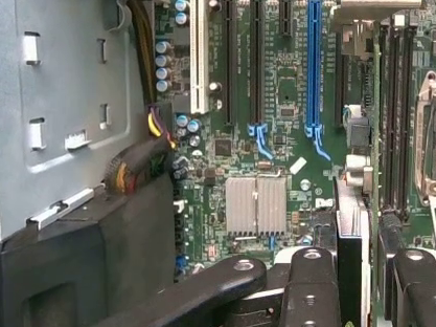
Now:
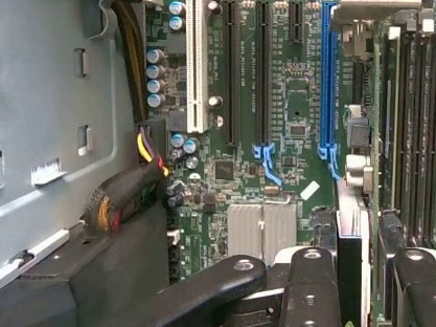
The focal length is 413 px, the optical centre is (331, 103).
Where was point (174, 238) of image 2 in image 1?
[179, 207]
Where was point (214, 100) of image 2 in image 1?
[214, 85]
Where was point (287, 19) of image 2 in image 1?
[277, 15]
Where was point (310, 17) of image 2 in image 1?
[297, 13]
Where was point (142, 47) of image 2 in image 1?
[152, 39]
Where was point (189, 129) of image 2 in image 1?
[192, 110]
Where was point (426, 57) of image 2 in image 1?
[399, 48]
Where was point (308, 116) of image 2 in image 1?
[297, 100]
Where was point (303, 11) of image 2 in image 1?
[292, 8]
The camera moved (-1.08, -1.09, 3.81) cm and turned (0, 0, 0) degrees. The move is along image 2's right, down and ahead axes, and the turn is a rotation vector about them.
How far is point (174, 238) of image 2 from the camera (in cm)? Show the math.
In image 1: (179, 207)
Lens distortion: small
With the camera's turn undone = (179, 207) rotated by (0, 0, 0) degrees = (179, 207)
Parallax in y = 207 - 238 = -31 px
Pixels from centre = 207 - 103 = 104 px
Depth = (focal length · move down - pixels from centre · move ahead) / parallax = (413 · (-1.09) - 104 · 3.81) / (-31) = (-450.17 - 396.24) / (-31) = -846.41 / (-31) = 27.3 cm
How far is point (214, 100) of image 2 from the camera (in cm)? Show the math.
In image 1: (214, 85)
Lens distortion: small
With the camera's turn undone = (214, 85) rotated by (0, 0, 0) degrees = (214, 85)
Parallax in y = 85 - 100 = -15 px
Pixels from centre = 85 - 103 = -18 px
Depth = (focal length · move down - pixels from centre · move ahead) / parallax = (413 · (-1.09) - (-18) · 3.81) / (-15) = (-450.17 - (-68.58)) / (-15) = -381.59 / (-15) = 25.4 cm
